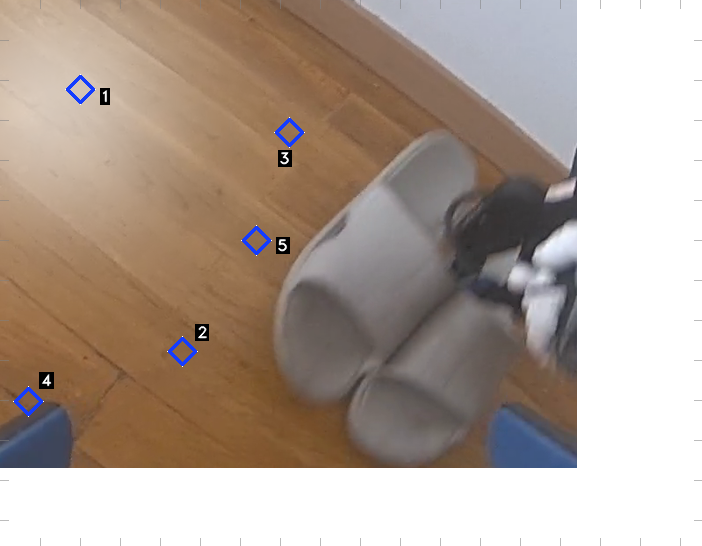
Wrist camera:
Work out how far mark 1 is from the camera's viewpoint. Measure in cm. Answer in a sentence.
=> The camera is separated from mark 1 by 53.9 cm.
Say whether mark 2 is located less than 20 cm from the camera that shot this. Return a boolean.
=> False
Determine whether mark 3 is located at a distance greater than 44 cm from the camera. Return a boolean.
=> True
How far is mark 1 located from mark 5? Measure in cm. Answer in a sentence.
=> A string stretched from mark 1 to mark 5 would measure 20.2 cm.
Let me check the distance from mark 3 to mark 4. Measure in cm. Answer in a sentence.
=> The estimated distance from mark 4 to mark 3 is 33.9 cm.
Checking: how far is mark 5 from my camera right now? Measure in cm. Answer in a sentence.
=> In this image, the depth of mark 5 is roughly 53.2 cm.
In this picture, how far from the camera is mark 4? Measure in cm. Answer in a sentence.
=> In this image, the depth of mark 4 is roughly 39.9 cm.
